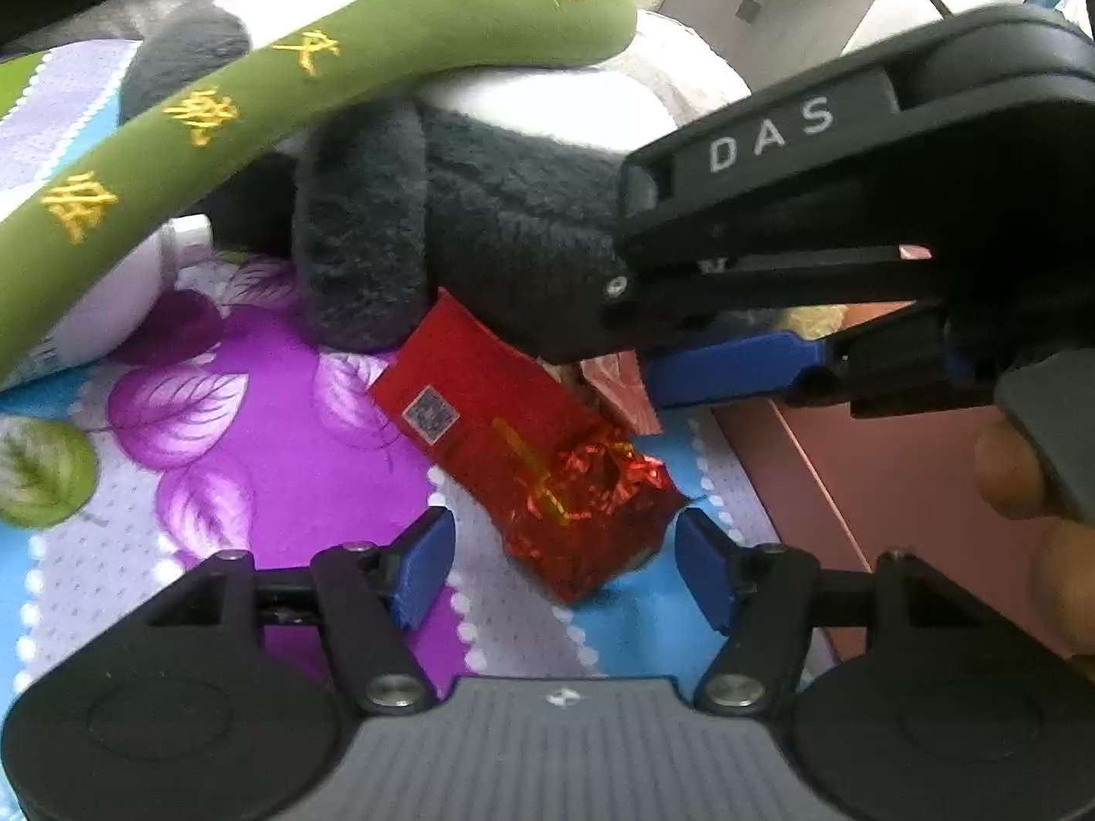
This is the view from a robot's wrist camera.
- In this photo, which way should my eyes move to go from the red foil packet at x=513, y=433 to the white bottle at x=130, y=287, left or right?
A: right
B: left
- B: left
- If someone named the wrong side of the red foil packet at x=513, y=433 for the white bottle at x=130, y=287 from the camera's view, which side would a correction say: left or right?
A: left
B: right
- A: left
